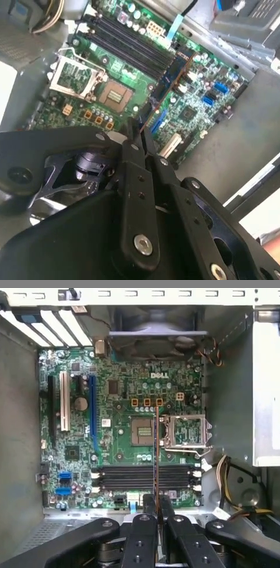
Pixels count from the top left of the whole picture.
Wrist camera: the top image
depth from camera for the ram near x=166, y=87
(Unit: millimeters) The depth is 146 millimeters.
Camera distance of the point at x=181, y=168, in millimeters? Depth: 406 millimeters.
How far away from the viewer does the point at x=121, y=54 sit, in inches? Around 12.0 inches.
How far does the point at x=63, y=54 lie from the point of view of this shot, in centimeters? Roughly 28.9 centimeters from the viewpoint.
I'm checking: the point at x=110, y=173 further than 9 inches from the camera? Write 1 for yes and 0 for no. 0
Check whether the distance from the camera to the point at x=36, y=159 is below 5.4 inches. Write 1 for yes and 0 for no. 1
